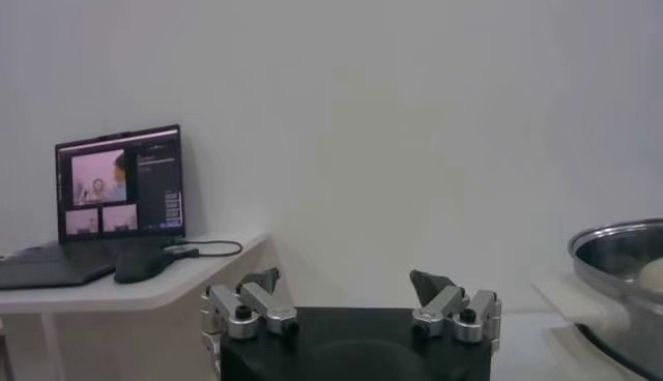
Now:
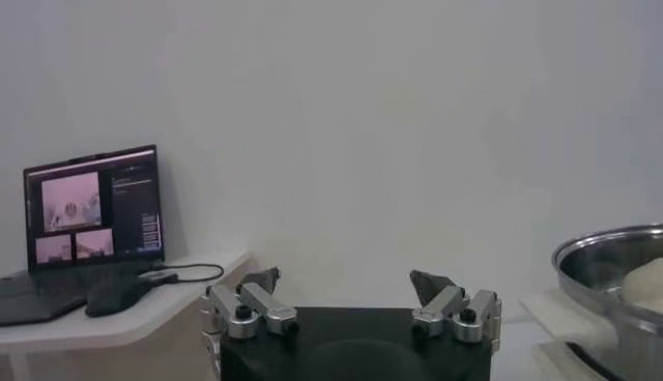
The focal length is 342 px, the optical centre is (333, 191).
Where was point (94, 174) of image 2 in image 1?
[121, 151]
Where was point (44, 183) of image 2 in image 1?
[73, 159]
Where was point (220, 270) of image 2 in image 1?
[238, 247]
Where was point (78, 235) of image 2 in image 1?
[104, 209]
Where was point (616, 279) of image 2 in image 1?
[633, 271]
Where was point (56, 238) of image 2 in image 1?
[84, 212]
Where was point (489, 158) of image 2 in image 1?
[509, 149]
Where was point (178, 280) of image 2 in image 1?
[199, 254]
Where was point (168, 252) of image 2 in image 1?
[189, 228]
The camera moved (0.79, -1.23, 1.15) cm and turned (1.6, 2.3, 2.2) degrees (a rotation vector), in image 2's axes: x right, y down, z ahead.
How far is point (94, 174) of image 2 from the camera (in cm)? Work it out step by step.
In image 1: (121, 151)
Lens distortion: small
Corrected for the turn = (121, 151) rotated by (-1.6, -2.3, -2.2) degrees = (101, 168)
Parallax in x = 101 - 94 = 7 px, too small to triangulate
Depth ≈ 76.6 cm
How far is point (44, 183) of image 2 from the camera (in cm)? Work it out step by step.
In image 1: (73, 159)
Lens distortion: small
Corrected for the turn = (73, 159) rotated by (-1.6, -2.3, -2.2) degrees = (50, 178)
Parallax in x = 50 - 44 = 6 px, too small to triangulate
Depth ≈ 79.2 cm
